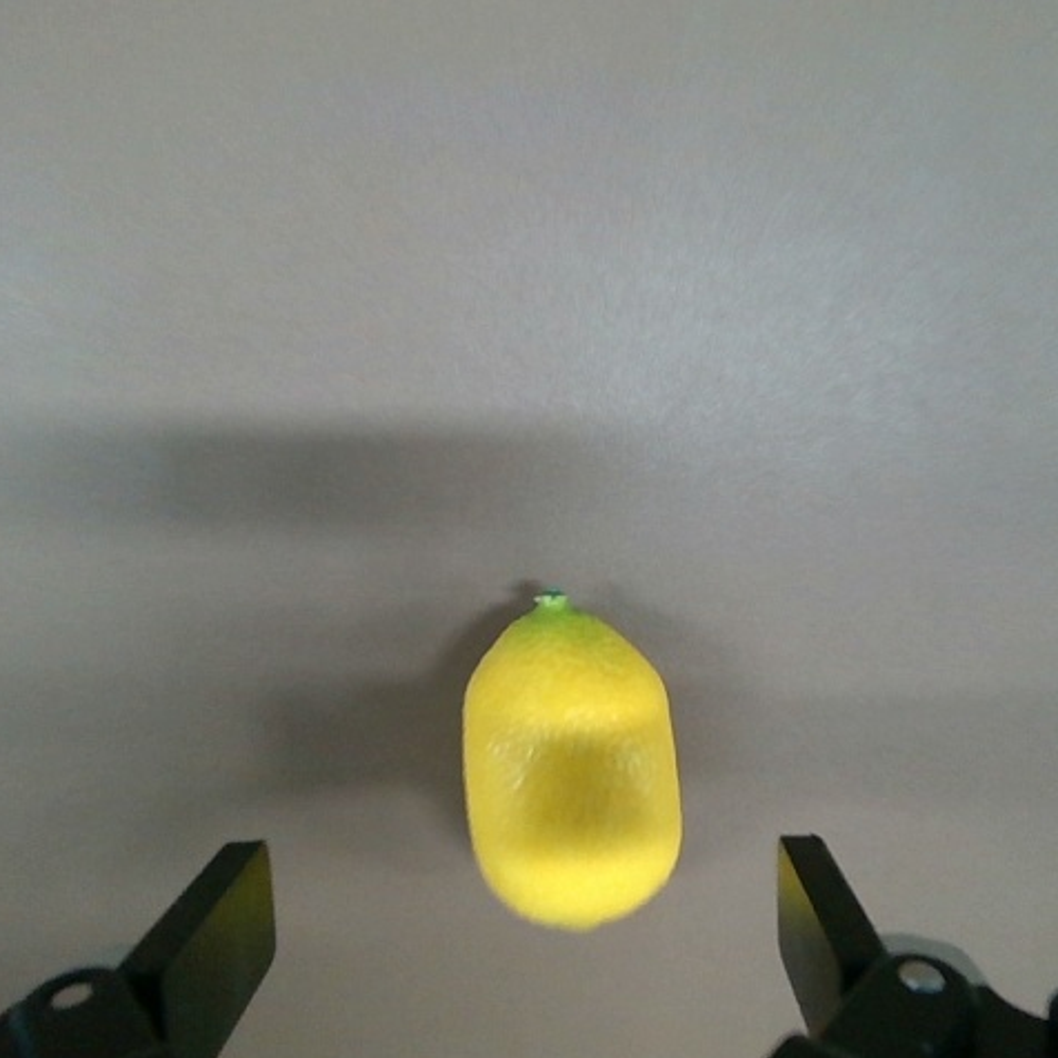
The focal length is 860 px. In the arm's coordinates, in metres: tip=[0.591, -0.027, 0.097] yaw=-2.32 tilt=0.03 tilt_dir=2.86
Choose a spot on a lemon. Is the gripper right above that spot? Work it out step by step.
Lemon: pixel (570, 752)
Spot straight below the gripper: (534, 755)
Error right in the picture ~ 0.009 m
Error up in the picture ~ 0.000 m
Picture right, in the arm's axes = (cos(yaw), sin(yaw)) = (cos(-2.32), sin(-2.32)) = (-0.681, -0.732)
Picture up, in the arm's axes = (-sin(yaw), cos(yaw)) = (0.732, -0.681)
Move = error right * picture right + error up * picture up = 0.009 * (-0.681, -0.732) + 0.000 * (0.732, -0.681) = (-0.006, -0.007) m
Goal = tip + move = (0.591, -0.027) + (-0.006, -0.007) = (0.585, -0.034) m
Length of the move = sqrt((-0.006)**2 + (-0.007)**2) = 0.009 m
Lined up (within 0.02 m)? 0.009 < 0.02, so yes
